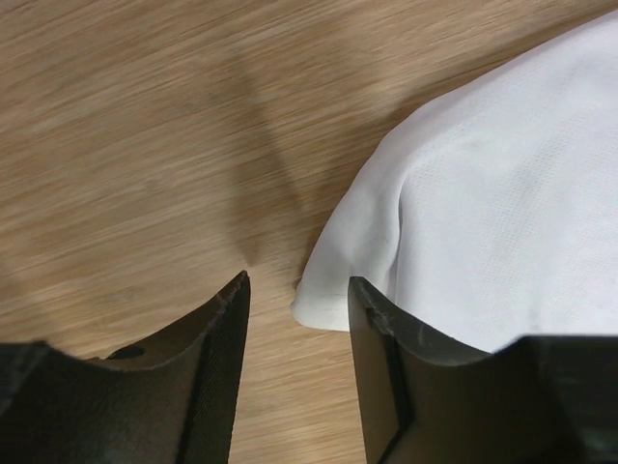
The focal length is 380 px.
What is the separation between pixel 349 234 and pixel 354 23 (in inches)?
2.83

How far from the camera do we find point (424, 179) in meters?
0.136

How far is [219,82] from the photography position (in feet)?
0.409

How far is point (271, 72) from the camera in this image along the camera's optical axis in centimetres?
12.3

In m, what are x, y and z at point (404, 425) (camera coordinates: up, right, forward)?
(-0.036, 0.018, 0.072)

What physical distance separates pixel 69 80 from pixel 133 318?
10.1 cm

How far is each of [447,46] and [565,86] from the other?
0.043 meters

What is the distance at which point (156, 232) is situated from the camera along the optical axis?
0.151 m

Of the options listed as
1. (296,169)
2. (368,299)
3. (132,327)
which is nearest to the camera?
(368,299)

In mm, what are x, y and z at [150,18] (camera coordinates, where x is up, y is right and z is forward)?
(66, -49, 115)

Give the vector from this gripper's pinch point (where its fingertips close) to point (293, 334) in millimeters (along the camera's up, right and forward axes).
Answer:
(-29, -5, 28)

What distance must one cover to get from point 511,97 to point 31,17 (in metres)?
0.154

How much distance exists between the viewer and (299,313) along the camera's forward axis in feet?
0.549

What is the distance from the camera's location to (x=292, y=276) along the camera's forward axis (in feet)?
0.531

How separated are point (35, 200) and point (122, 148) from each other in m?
0.043

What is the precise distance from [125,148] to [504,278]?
0.528 ft

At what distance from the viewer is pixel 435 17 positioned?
0.116 meters

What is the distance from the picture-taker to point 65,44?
0.389 ft

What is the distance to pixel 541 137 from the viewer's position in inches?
5.26

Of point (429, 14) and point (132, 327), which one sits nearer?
point (429, 14)

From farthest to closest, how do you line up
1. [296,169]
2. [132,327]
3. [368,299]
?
[132,327], [296,169], [368,299]

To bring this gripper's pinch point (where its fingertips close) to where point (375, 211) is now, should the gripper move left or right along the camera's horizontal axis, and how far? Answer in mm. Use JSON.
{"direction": "right", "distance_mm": 28}

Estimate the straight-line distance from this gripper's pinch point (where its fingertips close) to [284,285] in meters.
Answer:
0.017

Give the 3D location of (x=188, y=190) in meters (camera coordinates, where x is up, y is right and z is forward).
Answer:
(0.016, -0.046, 0.143)

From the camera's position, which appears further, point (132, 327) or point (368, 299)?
point (132, 327)

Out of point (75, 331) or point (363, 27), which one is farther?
point (75, 331)

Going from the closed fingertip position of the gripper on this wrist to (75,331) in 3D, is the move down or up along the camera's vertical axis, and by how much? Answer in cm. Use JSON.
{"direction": "down", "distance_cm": 2.7}
